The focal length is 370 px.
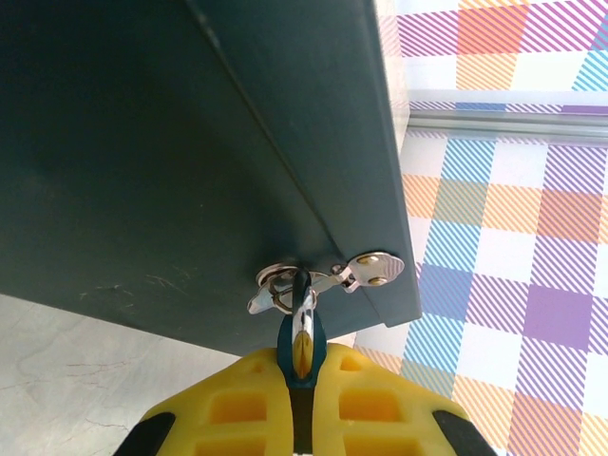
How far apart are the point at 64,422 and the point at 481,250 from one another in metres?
0.667

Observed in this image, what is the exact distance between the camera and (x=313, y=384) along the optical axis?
0.074m

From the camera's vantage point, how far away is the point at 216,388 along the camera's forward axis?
7.1 centimetres

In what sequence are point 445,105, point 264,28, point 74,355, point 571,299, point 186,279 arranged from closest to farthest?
1. point 264,28
2. point 186,279
3. point 74,355
4. point 571,299
5. point 445,105

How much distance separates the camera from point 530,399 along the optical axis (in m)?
0.570

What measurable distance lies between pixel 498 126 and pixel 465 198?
0.148 meters

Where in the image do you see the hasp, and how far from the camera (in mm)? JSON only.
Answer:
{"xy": [366, 269], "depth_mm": 90}

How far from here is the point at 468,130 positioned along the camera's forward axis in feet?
2.405

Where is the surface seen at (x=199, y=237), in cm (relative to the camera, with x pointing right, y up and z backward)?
(-2.1, -0.2, -7.8)

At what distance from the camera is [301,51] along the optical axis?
45mm

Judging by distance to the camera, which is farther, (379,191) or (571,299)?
(571,299)

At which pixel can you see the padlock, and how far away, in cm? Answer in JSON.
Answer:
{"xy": [302, 332], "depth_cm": 7.7}

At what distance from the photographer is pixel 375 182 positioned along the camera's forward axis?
0.218 ft

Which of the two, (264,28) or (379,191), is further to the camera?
(379,191)

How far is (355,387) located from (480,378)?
640 mm

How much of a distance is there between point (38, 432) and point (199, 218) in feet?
0.464

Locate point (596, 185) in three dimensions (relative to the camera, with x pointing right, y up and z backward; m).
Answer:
(0.510, 0.075, -0.633)

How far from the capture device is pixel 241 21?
41 mm

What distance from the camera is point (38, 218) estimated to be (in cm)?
6.9
